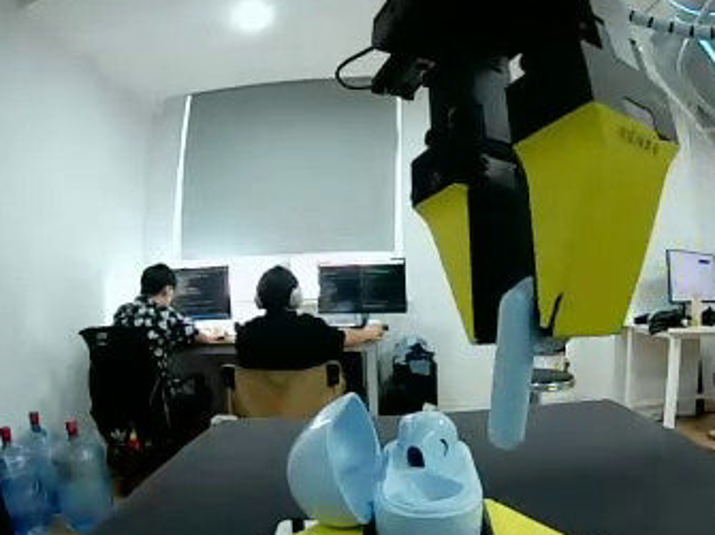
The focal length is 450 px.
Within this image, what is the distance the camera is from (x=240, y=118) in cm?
307.8

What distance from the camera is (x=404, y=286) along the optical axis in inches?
109.12

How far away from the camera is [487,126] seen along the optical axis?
0.10m

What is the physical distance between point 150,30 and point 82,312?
65.16 inches

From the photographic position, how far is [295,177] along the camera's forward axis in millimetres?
3007

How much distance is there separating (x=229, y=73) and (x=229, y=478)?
2997mm

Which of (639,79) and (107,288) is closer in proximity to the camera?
(639,79)

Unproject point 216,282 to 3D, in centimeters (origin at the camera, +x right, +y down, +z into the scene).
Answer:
(-90.1, 7.5, 278.1)

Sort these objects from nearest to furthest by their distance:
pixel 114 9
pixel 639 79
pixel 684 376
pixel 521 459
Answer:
pixel 639 79
pixel 521 459
pixel 114 9
pixel 684 376

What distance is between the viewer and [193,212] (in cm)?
302.6

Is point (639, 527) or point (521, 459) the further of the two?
point (521, 459)

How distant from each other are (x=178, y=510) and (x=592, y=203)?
1.456ft

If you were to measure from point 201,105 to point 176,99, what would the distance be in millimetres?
250

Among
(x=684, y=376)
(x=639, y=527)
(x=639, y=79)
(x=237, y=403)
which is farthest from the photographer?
(x=684, y=376)

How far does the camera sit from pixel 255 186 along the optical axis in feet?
9.90

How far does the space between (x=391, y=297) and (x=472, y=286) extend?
2691 mm

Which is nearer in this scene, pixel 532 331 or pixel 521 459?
pixel 532 331

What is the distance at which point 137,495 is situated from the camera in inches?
15.63

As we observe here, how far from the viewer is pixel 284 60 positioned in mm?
2783

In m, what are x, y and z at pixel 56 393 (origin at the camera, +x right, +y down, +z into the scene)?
(-1.664, 0.589, 1.975)

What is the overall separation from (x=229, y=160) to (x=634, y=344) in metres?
3.01

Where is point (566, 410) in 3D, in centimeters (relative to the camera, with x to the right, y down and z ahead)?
(33.1, 22.4, 63.4)

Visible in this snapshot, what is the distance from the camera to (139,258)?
2.96 metres
